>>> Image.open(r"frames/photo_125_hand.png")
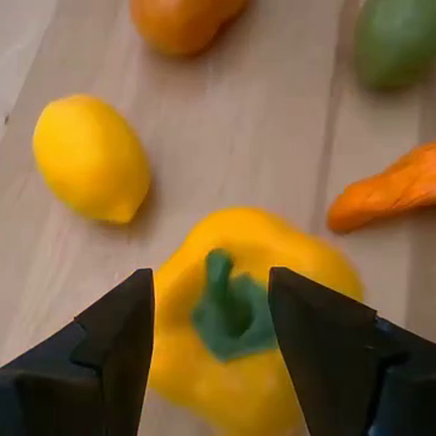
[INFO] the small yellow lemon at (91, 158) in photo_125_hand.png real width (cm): 6.3
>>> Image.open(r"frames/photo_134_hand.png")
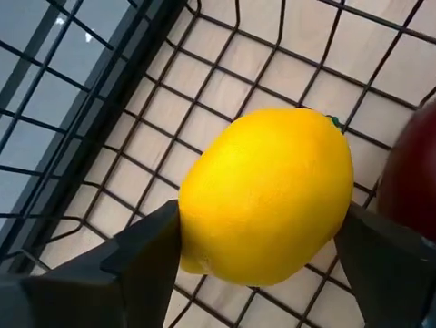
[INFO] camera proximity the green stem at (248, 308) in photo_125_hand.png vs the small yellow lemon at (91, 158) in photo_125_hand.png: green stem
